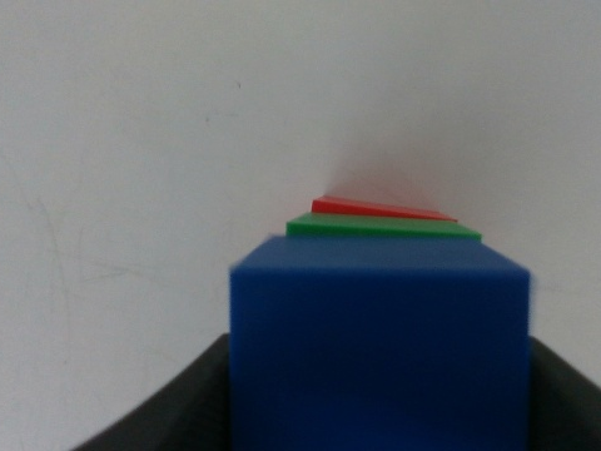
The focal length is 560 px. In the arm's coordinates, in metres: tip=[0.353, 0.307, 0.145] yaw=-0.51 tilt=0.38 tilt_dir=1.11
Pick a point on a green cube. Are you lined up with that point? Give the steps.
Green cube: at (382, 228)
Where the gripper would land: (371, 381)
Error right in the picture ≈ 0.005 m
Error up in the picture ≈ 0.032 m
Picture right, in the arm's axes = (cos(yaw), sin(yaw)) = (cos(-0.51), sin(-0.51)) = (0.873, -0.488)
Picture up, in the arm's axes = (-sin(yaw), cos(yaw)) = (0.488, 0.873)
Move = error right × picture right + error up × picture up = 0.005 × (0.873, -0.488) + 0.032 × (0.488, 0.873) = (0.020, 0.025) m
Goal = tip + move = (0.353, 0.307) + (0.020, 0.025) = (0.373, 0.332) m
Distance to move = √(0.020² + 0.025²) = 0.032 m
Lined up (within 0.02 m)? 0.032 ≥ 0.02, so no
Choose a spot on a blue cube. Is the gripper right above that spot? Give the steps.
Blue cube: at (381, 338)
Where the gripper would land: (371, 381)
Error right in the picture ≈ 0.001 m
Error up in the picture ≈ 0.012 m
Picture right, in the arm's axes = (cos(yaw), sin(yaw)) = (cos(-0.51), sin(-0.51)) = (0.873, -0.488)
Picture up, in the arm's axes = (-sin(yaw), cos(yaw)) = (0.488, 0.873)
Move = error right × picture right + error up × picture up = 0.001 × (0.873, -0.488) + 0.012 × (0.488, 0.873) = (0.007, 0.010) m
Goal = tip + move = (0.353, 0.307) + (0.007, 0.010) = (0.360, 0.317) m
Distance to move = √(0.007² + 0.010²) = 0.012 m
Lined up (within 0.02 m)? 0.012 < 0.02, so yes
